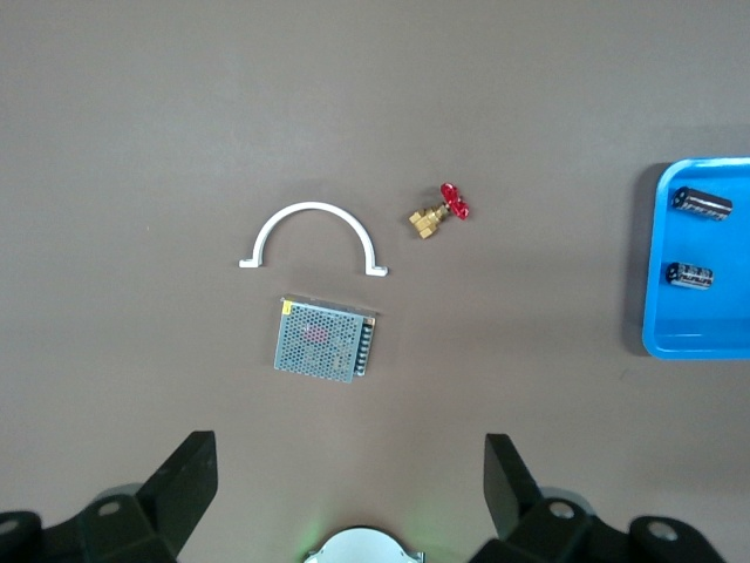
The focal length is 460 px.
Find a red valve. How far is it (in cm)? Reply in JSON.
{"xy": [459, 208], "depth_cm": 57.1}
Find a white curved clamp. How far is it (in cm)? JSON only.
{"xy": [253, 263], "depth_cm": 61.2}
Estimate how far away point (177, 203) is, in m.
0.62
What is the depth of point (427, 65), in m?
0.58
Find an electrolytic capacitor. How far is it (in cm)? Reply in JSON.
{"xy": [691, 276], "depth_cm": 58.8}
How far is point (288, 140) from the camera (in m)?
0.60
